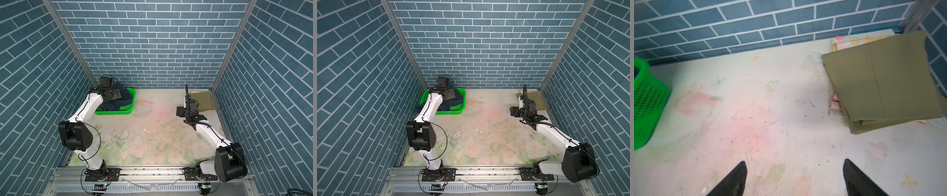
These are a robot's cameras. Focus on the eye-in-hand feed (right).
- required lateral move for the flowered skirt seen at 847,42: Right
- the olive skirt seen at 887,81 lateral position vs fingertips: Right 8.2 inches
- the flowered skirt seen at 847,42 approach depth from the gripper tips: 11.0 inches
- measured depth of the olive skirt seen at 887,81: 9.4 inches
